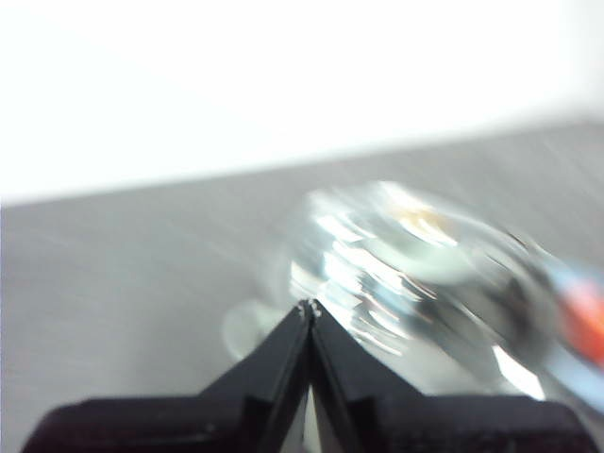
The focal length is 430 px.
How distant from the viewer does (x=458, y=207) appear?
702mm

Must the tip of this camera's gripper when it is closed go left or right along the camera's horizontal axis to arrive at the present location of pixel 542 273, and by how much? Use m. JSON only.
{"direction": "right", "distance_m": 0.217}

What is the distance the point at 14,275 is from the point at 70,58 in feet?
1.09

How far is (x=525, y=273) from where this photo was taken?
15.71 inches

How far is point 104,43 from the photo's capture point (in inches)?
26.00

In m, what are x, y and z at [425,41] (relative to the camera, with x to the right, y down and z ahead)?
(0.229, -0.368, 0.850)

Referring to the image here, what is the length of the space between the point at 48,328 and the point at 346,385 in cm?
51.0

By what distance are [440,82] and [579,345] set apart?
631 millimetres

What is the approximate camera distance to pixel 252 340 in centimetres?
33.3

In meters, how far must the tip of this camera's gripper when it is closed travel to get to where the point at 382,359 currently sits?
0.28

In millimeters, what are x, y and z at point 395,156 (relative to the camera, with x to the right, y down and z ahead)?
(172, -141, 850)

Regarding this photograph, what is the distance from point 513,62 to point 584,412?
2.576 feet

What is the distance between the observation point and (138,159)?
0.78 m

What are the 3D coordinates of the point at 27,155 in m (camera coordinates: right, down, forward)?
(-0.463, -0.118, 0.708)

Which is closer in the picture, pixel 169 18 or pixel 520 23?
pixel 169 18

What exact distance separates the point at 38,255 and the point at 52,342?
0.597 feet

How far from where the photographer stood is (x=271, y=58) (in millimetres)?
764

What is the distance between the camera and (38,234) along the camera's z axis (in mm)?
638

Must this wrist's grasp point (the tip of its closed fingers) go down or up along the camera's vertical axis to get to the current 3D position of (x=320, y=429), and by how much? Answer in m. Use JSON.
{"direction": "down", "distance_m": 0.022}

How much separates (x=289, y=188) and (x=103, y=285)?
1.098 feet

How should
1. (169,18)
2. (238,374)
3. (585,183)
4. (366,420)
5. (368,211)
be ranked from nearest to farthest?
(366,420), (238,374), (368,211), (169,18), (585,183)

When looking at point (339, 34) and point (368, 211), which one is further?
point (339, 34)

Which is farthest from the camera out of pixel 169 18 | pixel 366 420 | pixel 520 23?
pixel 520 23

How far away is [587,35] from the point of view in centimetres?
98.3

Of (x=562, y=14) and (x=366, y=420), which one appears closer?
(x=366, y=420)

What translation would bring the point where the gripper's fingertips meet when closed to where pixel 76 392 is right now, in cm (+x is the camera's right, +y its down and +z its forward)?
(-22.6, 13.4, 28.6)

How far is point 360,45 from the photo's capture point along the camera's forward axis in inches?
31.86
